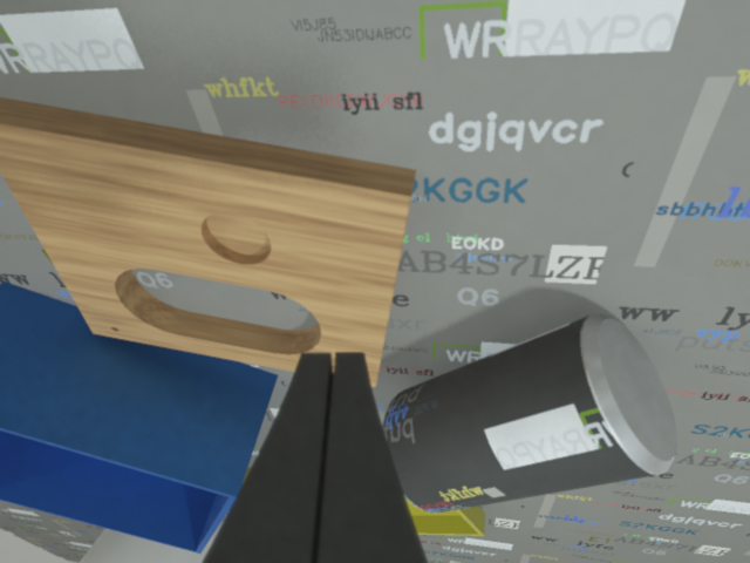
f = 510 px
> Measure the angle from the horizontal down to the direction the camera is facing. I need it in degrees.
about 41 degrees
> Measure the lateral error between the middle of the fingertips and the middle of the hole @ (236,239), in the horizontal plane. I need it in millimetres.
about 70 millimeters
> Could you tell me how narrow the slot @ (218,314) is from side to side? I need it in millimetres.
about 52 millimeters
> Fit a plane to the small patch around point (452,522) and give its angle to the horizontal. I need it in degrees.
about 90 degrees
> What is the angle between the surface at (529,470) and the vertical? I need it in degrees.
about 70 degrees
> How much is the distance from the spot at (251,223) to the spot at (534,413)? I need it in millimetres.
about 135 millimeters
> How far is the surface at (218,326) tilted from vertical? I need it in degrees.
about 0 degrees
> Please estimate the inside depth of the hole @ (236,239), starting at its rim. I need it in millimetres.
about 6 millimeters
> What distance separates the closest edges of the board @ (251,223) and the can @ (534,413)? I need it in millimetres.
about 11 millimeters
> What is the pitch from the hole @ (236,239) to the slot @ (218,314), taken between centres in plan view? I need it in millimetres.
about 57 millimeters
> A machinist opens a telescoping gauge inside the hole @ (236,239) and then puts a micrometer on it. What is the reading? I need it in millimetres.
about 29 millimeters
